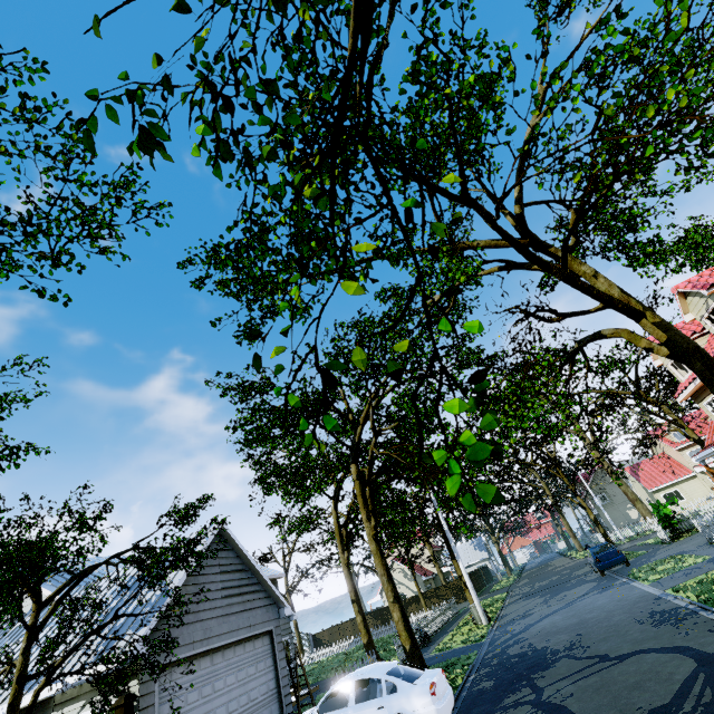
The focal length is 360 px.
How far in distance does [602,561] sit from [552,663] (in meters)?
14.3

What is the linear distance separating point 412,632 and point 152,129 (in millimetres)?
15743

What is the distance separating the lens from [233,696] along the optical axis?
10.8 m

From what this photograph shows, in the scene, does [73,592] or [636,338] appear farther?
[73,592]

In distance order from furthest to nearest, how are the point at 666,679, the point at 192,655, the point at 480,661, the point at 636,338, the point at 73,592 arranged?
the point at 73,592 → the point at 480,661 → the point at 192,655 → the point at 636,338 → the point at 666,679

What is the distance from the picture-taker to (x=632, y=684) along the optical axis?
695 centimetres

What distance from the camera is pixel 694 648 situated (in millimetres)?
7441

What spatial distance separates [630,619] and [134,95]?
53.4 ft

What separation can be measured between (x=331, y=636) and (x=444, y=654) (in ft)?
116

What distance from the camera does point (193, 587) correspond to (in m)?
11.3

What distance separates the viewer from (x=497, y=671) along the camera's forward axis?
11.0m

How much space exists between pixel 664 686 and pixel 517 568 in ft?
235

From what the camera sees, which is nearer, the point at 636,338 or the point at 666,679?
the point at 666,679

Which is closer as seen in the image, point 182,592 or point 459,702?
point 459,702

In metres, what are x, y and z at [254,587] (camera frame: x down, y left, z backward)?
(8.74, 3.87, -13.55)

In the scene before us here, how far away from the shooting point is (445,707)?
790cm

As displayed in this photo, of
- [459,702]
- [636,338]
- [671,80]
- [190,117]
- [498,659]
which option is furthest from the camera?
[498,659]

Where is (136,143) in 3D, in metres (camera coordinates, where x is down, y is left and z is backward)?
(-1.27, 1.31, -2.12)

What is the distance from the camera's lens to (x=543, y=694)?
316 inches

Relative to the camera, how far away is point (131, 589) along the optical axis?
38.9 ft

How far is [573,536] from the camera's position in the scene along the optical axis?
46.5 m

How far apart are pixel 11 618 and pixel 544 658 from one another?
13100 millimetres

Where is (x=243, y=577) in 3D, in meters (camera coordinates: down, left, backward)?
(8.20, 4.22, -13.29)
